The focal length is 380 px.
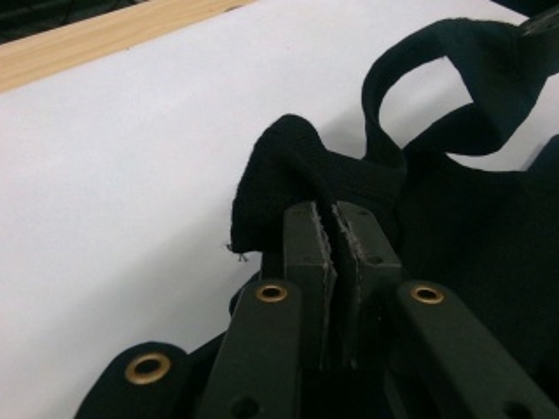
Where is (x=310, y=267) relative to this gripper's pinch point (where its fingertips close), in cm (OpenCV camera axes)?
(-0.7, 0.6, -3.4)

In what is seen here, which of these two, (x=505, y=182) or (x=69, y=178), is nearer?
(x=69, y=178)

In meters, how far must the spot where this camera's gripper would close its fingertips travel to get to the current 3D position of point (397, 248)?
0.12

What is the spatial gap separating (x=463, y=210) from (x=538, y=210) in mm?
55

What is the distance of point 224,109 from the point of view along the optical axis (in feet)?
0.92

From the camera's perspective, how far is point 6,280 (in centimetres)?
18.6

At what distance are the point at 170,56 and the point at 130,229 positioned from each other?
17.2cm

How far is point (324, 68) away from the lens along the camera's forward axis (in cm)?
32.5

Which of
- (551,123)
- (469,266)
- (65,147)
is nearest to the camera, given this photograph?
(469,266)

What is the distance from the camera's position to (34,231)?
0.20m

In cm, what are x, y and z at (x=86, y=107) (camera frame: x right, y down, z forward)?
(-13.4, -7.1, 26.6)

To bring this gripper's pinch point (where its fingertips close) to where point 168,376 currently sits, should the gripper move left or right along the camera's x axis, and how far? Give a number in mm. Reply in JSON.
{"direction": "left", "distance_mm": 30}

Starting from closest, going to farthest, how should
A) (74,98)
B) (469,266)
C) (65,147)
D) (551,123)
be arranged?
1. (469,266)
2. (65,147)
3. (74,98)
4. (551,123)

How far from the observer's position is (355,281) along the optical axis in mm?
77

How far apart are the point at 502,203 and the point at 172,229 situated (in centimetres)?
21.1

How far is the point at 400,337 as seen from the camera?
0.07m

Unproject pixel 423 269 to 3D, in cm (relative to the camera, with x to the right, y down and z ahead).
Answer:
(8.1, 3.4, 21.0)

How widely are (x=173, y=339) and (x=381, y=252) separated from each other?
0.13 metres

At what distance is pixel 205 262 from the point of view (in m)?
0.20

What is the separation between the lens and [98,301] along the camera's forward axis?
18.4 cm

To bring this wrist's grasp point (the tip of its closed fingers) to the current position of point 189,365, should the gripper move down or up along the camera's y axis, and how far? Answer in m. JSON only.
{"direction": "down", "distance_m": 0.017}

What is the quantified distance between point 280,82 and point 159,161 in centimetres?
12.4

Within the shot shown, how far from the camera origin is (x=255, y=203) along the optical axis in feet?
0.32

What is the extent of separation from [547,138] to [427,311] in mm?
312

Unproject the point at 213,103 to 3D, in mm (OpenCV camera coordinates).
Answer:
(-48, -78, 282)

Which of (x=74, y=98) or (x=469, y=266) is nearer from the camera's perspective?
(x=469, y=266)

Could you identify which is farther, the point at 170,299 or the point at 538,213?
the point at 538,213
